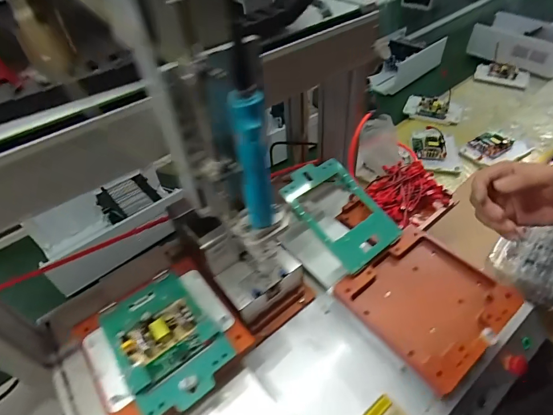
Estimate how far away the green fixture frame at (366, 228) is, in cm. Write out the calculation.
Edges: (298, 168), (377, 255)
Physical size ≈ 20.5 cm
Size in pixels = √((377 − 298)² + (255 − 168)²) = 118 px
Focal length ≈ 340 px
Depth = focal length × physical size / size in pixels = 340 × 20.5 / 118 = 59.1 cm
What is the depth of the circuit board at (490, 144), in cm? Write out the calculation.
Edges: (478, 159), (512, 139)
Physical size ≈ 11.5 cm
Size in pixels = √((512 − 478)² + (159 − 139)²) = 39 px
Depth = focal length × physical size / size in pixels = 340 × 11.5 / 39 = 100.3 cm
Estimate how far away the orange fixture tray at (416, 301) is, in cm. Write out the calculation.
Edges: (341, 279), (455, 388)
Physical size ≈ 24.0 cm
Size in pixels = √((455 − 341)² + (388 − 279)²) = 158 px
Depth = focal length × physical size / size in pixels = 340 × 24.0 / 158 = 51.6 cm
